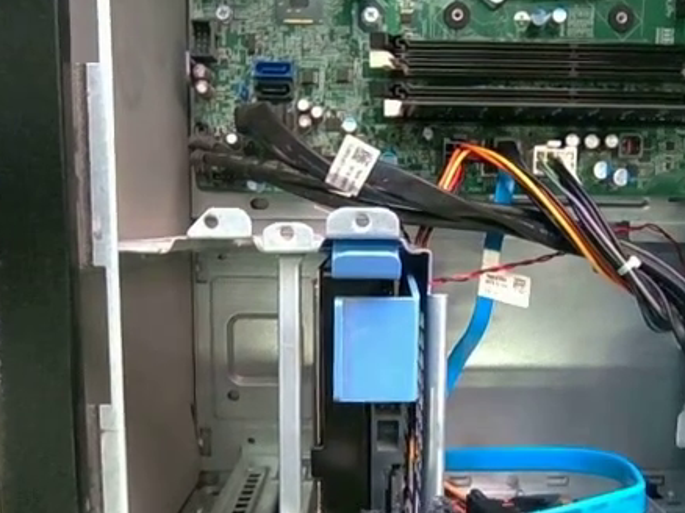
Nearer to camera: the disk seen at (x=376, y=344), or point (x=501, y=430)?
The disk seen at (x=376, y=344).
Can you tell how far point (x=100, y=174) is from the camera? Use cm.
Approx. 13.9 cm.
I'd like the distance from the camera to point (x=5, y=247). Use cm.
Approx. 13.4 cm.
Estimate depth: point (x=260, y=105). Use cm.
Approx. 24.0 cm.
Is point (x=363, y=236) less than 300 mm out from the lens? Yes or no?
Yes.
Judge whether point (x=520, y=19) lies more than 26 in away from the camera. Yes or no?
No.
